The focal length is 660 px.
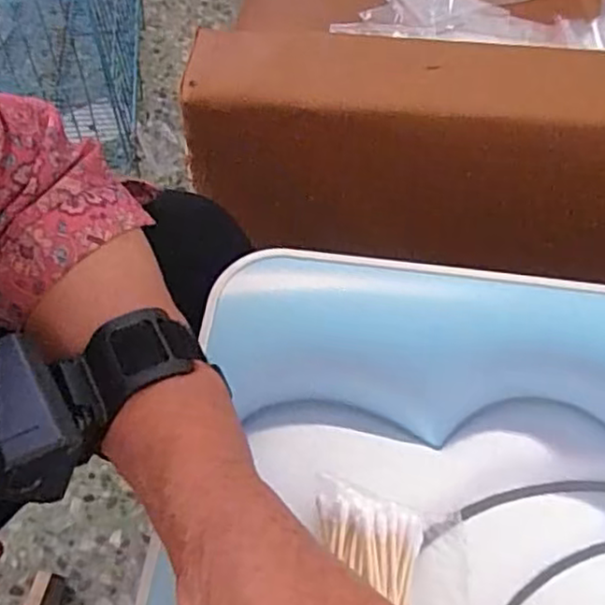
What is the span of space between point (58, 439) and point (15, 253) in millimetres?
102

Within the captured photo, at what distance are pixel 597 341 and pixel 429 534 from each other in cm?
13.9

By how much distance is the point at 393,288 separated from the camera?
0.380 metres

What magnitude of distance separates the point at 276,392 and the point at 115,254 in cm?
10.8

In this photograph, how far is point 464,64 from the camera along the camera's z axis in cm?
54.2

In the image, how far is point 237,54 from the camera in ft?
1.760

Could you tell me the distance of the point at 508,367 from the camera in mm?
359

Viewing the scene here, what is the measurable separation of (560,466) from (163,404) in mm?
192

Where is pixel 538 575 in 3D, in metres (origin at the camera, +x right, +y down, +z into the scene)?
(0.099, 0.114, 0.310)

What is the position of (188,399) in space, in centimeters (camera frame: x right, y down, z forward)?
(-4.6, 3.7, 26.8)

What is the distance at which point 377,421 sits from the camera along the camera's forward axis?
34.2 centimetres

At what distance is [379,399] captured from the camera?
1.139ft

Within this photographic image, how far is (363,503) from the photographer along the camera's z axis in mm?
298

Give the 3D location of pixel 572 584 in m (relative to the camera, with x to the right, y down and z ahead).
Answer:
(0.113, 0.117, 0.309)

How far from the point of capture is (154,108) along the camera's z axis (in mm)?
1090

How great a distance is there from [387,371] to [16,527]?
0.620 metres

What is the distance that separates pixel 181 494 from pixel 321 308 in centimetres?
15.7

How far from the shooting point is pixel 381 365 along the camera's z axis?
356 millimetres
